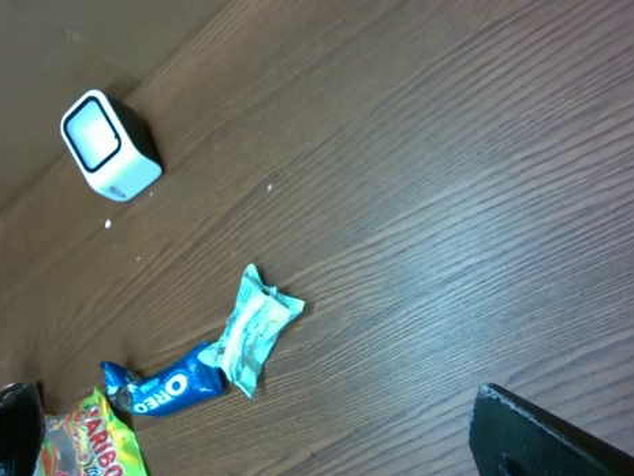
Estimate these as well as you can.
**Question:** How much does the wrist need to advance for the fingertips to be even with the teal packet?
A. 493 mm B. 311 mm
**Answer:** B.

**Question:** What lateral offset separates the teal packet from the gripper's fingertips? Roughly is fine.
**Answer:** 10 mm to the right.

